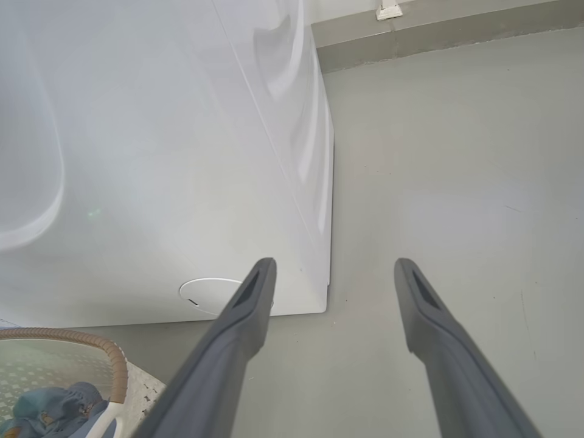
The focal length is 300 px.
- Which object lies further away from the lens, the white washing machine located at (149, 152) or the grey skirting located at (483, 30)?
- The grey skirting sits farther back.
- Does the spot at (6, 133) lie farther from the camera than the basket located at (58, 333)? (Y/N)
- N
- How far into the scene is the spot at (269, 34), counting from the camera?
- The spot at (269, 34) sits about 25.2cm away.
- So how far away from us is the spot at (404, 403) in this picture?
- 28.1cm.
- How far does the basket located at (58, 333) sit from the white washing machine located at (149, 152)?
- Approximately 24.5cm.
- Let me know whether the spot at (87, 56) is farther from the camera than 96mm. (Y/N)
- Y
